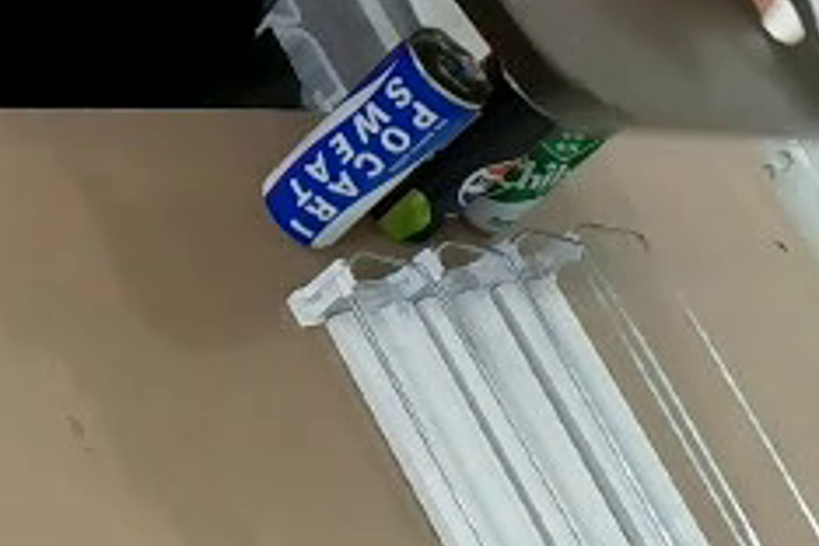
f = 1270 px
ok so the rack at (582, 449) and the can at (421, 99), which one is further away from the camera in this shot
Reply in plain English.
Between the rack at (582, 449) and the can at (421, 99), the one lying at greater depth is the rack.

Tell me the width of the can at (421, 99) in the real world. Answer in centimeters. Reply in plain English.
The span of the can at (421, 99) from edge to edge is 4.8cm.

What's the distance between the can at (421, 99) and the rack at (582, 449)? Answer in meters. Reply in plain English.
A string stretched from the can at (421, 99) to the rack at (582, 449) would measure 0.240m.

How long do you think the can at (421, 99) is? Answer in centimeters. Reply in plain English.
The span of the can at (421, 99) along its longest direction is 13.4cm.

